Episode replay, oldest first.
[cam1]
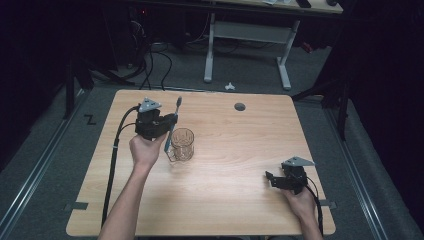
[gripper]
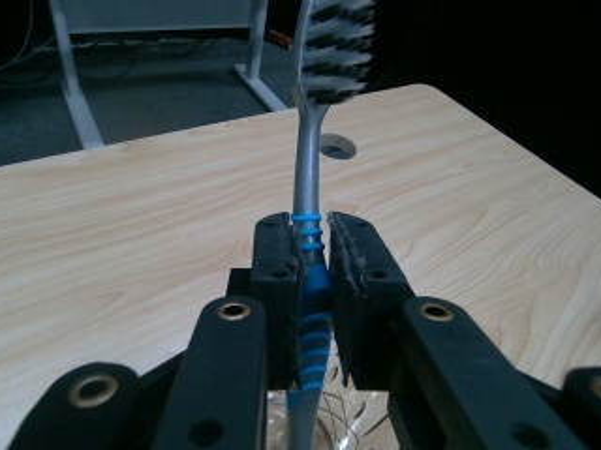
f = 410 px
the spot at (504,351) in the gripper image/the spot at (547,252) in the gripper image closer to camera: the spot at (504,351) in the gripper image
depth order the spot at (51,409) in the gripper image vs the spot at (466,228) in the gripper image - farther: the spot at (466,228) in the gripper image
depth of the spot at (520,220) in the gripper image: 17.6 inches
